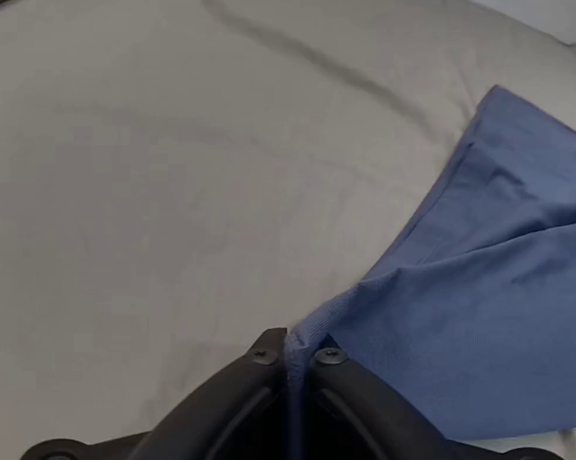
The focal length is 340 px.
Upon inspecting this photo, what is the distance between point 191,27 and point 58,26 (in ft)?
0.765

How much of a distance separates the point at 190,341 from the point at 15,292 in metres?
0.112

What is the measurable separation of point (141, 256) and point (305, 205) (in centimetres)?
10.9

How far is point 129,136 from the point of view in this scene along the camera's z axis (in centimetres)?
24.4

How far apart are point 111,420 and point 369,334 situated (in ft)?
0.429

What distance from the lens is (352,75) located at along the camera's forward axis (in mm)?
352

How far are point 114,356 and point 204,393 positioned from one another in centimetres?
10.2

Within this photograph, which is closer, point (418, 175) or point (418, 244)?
point (418, 244)

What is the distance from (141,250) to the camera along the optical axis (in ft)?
0.614

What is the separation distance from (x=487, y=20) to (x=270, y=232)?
1.091 meters

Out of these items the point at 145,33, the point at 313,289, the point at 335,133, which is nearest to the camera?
the point at 313,289

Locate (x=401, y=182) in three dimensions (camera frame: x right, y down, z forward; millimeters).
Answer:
(88, -35, 248)

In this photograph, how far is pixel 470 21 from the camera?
711 mm

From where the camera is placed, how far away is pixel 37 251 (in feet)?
0.568

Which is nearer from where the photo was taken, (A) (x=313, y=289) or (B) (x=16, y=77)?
(A) (x=313, y=289)

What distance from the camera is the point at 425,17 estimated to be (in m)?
0.621

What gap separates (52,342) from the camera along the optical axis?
144 millimetres

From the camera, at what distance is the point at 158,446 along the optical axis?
5.5cm

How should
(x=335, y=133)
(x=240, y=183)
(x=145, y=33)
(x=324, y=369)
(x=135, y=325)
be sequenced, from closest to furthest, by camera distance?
1. (x=324, y=369)
2. (x=135, y=325)
3. (x=240, y=183)
4. (x=335, y=133)
5. (x=145, y=33)

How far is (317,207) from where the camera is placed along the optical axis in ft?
0.732

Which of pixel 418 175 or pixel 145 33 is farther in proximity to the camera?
pixel 145 33

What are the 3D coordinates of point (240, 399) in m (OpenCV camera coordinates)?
(-0.011, 0.040, 0.073)

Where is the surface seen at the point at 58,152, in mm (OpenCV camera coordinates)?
(-184, -55, 223)
